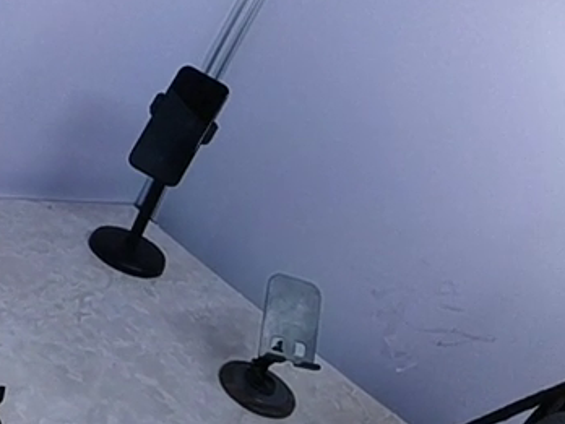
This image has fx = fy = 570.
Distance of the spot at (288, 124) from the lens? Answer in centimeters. Relative to the camera, the spot at (288, 124) sits at a depth of 92.9 centimeters.
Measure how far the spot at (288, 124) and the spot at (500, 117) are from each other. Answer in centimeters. Straight-line distance, the spot at (288, 124) to the spot at (500, 117): 34.0 centimeters.
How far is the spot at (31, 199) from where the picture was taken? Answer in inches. From where the picture was taken, the spot at (31, 199) is about 32.0 inches away.
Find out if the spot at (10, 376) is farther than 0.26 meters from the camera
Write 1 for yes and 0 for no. 1
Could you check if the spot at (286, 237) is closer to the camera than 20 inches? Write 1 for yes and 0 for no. 0
